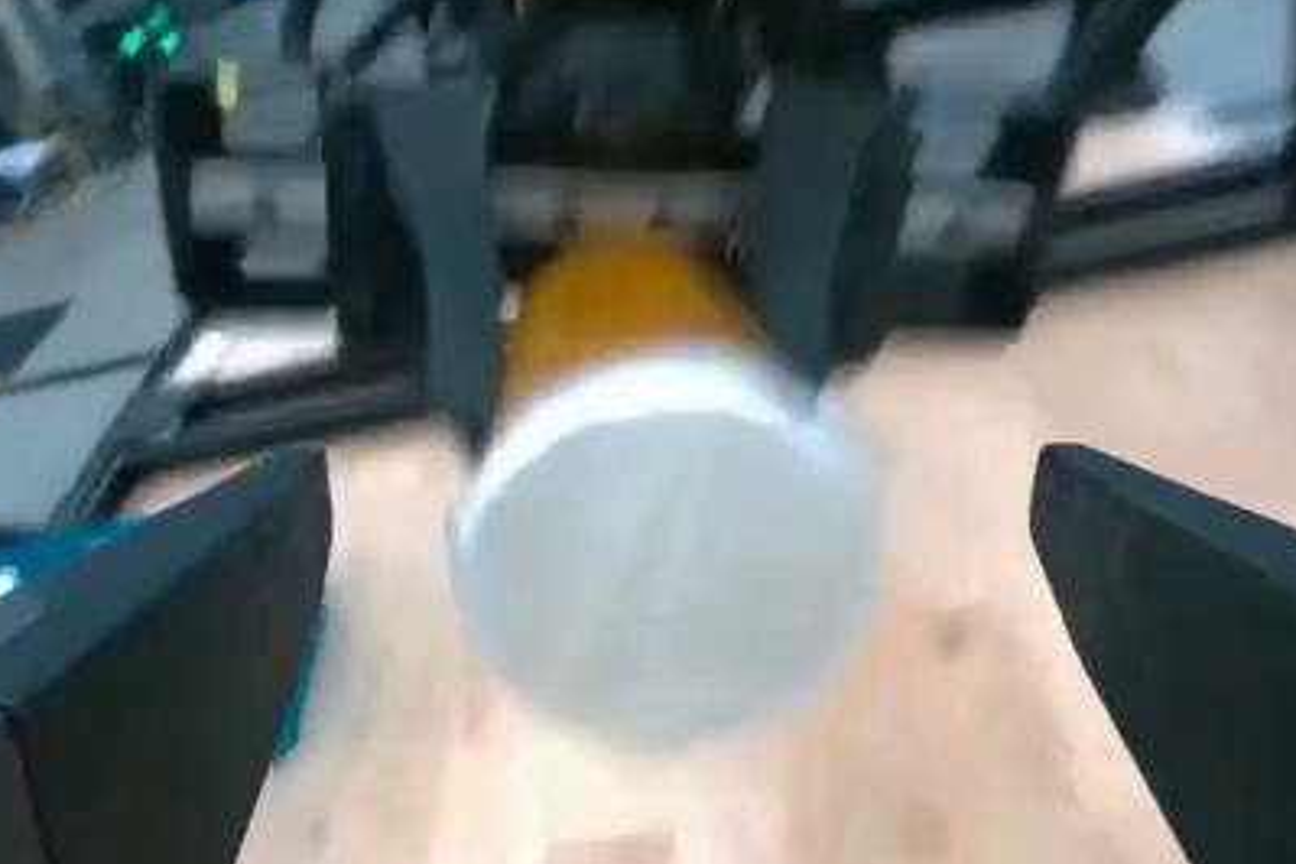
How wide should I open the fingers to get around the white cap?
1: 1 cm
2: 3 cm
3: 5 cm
3: 5 cm

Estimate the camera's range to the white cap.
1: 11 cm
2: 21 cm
1: 11 cm

